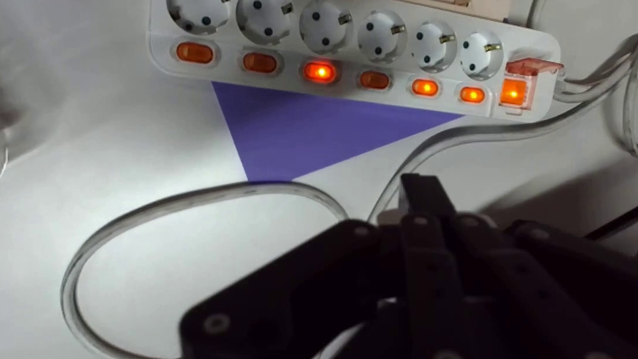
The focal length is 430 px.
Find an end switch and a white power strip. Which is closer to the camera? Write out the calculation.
End switch: at (513, 92), depth ≈ 35.1 cm
White power strip: at (342, 37), depth ≈ 31.7 cm
Compare the depths: 31.7 < 35.1
Answer: white power strip
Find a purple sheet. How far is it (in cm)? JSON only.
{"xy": [319, 130], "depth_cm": 35.2}
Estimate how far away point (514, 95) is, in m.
0.352
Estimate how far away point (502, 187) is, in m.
0.413
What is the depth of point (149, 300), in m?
0.339
